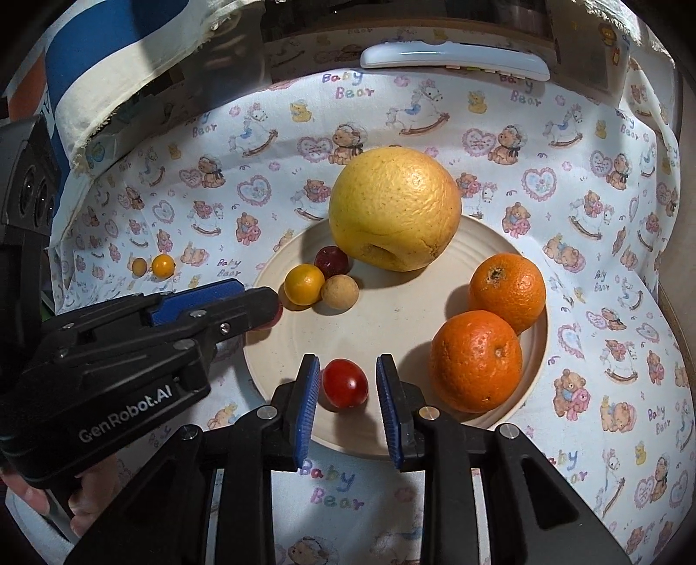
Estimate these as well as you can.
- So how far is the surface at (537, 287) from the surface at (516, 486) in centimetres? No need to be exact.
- 11 centimetres
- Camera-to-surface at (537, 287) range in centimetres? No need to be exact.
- 12 centimetres
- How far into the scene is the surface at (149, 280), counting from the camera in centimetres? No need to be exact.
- 27 centimetres
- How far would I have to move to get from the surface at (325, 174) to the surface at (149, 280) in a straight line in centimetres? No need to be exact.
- 25 centimetres
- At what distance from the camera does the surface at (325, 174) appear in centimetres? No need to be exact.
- 21 centimetres
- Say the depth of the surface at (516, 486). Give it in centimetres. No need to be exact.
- 4 centimetres
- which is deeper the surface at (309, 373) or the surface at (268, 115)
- the surface at (268, 115)
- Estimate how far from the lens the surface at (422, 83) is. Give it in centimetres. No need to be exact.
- 14 centimetres
